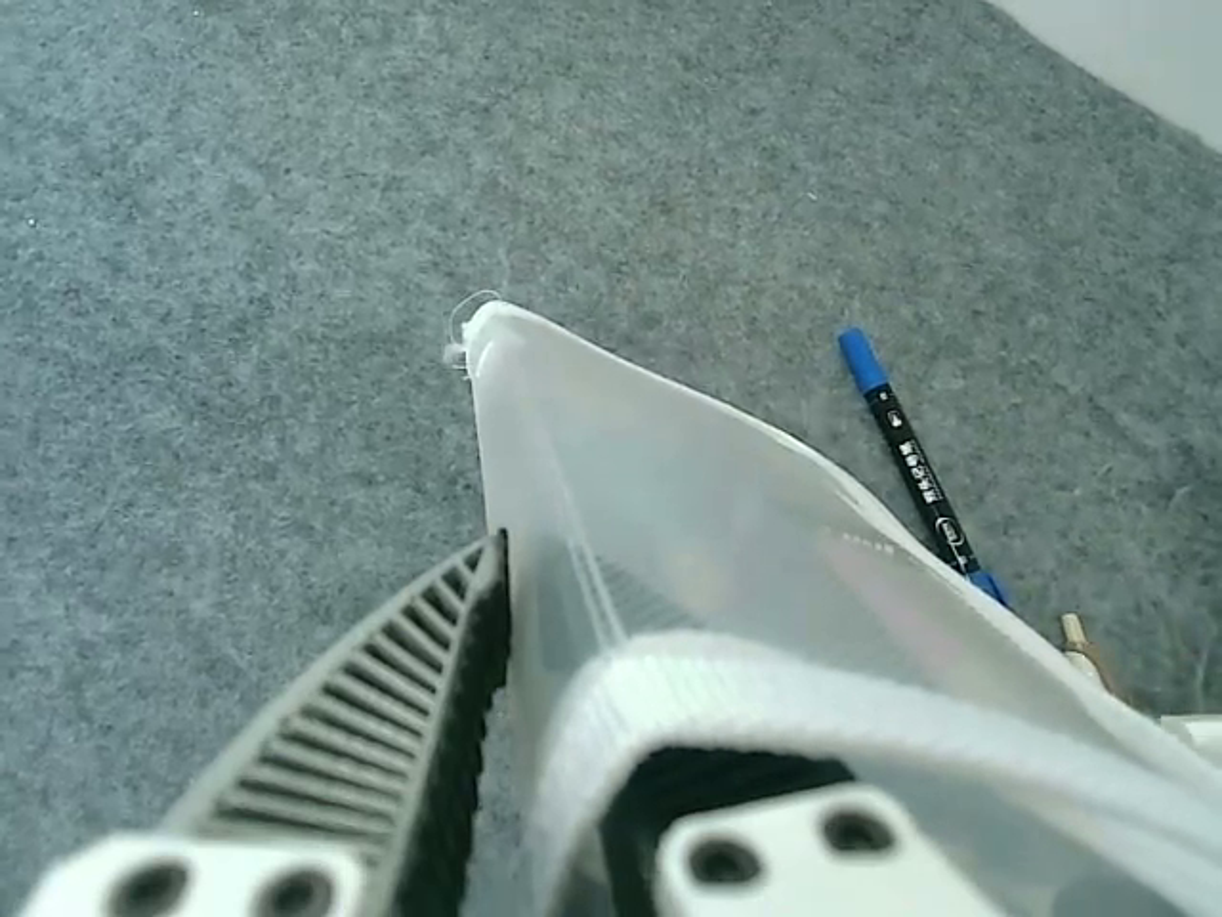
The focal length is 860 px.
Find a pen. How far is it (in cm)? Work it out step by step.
Pixel: (913, 467)
Edge pixels: (842, 332), (978, 587)
Size in pixels = sqrt((978 - 842)^2 + (587 - 332)^2) = 289 px
Actual size ≈ 11.0 cm
Depth = focal length * actual size / size in pixels = 860 * 11.0 / 289 = 32.7 cm
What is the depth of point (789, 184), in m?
0.372
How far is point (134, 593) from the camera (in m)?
0.284
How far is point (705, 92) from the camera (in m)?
0.383
